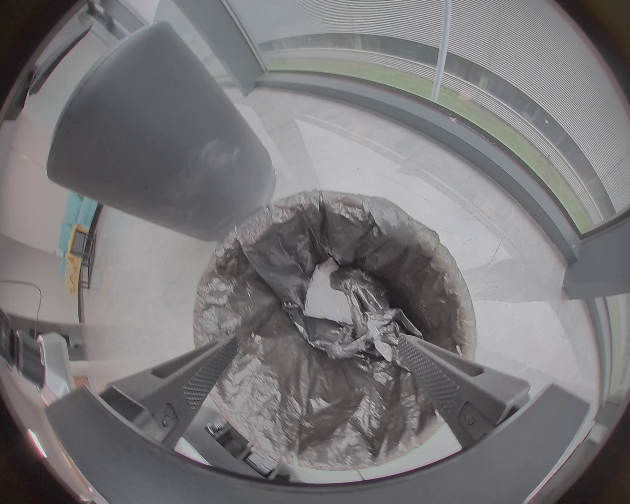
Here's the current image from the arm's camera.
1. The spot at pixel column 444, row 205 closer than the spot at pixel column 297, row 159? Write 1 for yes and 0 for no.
1
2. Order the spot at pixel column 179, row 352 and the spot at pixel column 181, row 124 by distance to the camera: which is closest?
spot at pixel column 181, row 124
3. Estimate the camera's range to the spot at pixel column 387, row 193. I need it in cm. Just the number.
34.0
